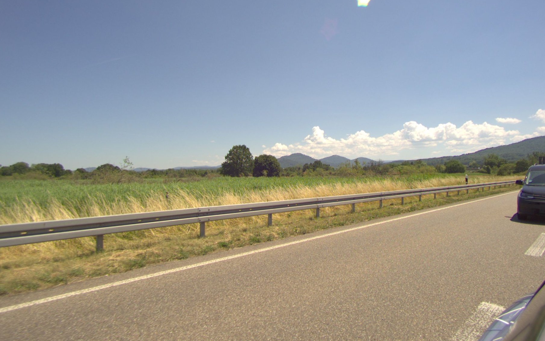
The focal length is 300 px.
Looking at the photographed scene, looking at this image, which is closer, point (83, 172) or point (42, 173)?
point (42, 173)

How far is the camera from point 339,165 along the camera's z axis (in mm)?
65068

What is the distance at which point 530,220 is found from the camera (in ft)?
30.4

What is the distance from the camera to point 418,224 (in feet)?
27.7

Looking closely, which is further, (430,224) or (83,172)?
(83,172)

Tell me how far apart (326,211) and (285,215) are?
162cm

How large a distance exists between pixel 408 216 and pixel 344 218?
7.74ft

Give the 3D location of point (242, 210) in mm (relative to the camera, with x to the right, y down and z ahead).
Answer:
(-711, 909, 7036)

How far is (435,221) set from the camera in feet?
29.5

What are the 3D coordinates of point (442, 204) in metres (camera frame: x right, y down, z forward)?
(7.69, 1.47, 13.72)

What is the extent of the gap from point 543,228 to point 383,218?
386 centimetres

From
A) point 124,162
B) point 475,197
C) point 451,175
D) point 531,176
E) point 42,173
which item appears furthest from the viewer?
point 124,162

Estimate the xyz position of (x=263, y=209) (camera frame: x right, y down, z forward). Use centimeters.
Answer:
(-22, 95, 747)

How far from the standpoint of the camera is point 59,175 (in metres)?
39.7

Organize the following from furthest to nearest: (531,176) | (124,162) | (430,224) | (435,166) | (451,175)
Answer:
(435,166) > (124,162) > (451,175) > (531,176) > (430,224)

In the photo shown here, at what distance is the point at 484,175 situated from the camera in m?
31.2

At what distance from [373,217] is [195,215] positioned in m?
6.04

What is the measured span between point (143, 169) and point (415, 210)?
60605mm

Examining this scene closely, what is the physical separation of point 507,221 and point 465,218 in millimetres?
1052

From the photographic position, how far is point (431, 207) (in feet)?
40.9

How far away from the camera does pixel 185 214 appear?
6098mm

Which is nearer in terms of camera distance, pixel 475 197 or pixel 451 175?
pixel 475 197

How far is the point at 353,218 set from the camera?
9.17m
